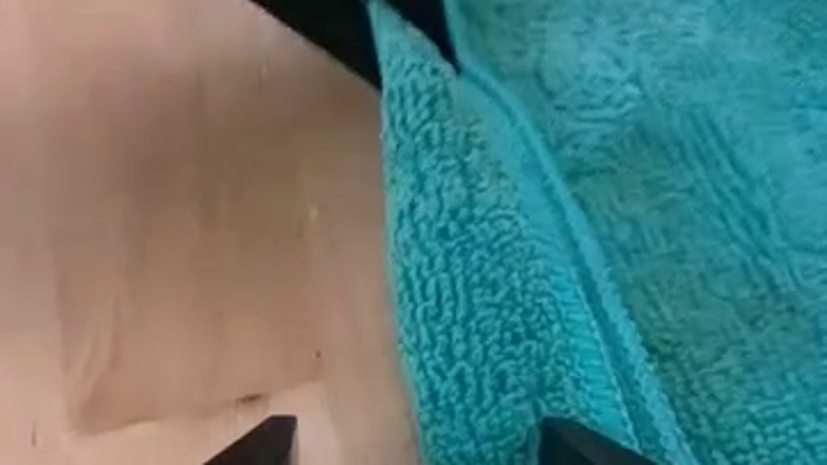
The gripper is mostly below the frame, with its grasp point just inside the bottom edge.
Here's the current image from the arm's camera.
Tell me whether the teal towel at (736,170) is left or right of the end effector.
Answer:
The answer is right.
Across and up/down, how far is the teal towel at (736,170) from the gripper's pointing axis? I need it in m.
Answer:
Shift 0.056 metres right and 0.036 metres up.
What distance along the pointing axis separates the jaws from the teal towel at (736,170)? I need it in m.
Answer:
Around 0.031 metres forward.
